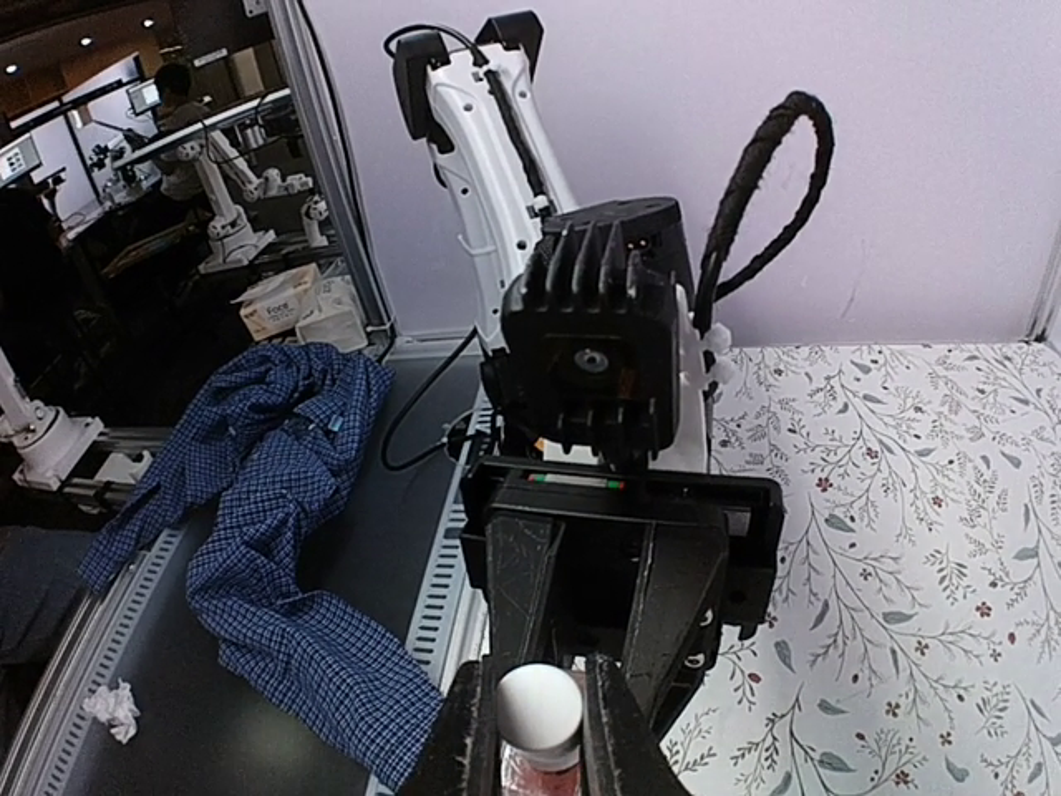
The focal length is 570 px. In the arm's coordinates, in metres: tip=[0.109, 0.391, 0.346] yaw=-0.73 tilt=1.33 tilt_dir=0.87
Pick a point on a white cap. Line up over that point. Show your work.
White cap: pixel (539, 697)
Going straight down, the gripper lands at: (540, 684)
Offset right in the picture ≈ 0.001 m
Offset up in the picture ≈ -0.006 m
Picture right, in the arm's axes = (cos(yaw), sin(yaw)) = (cos(-0.73), sin(-0.73)) = (0.745, -0.667)
Picture up, in the arm's axes = (-sin(yaw), cos(yaw)) = (0.667, 0.745)
Move = offset right × picture right + offset up × picture up = 0.001 × (0.745, -0.667) + (-0.006) × (0.667, 0.745) = (-0.003, -0.005) m
Goal = tip + move = (0.109, 0.391) + (-0.003, -0.005) = (0.106, 0.386) m
Length of the move = √((-0.003)² + (-0.005)²) = 0.006 m
Lined up before moving (within 0.02 m)? 0.006 < 0.02, so yes
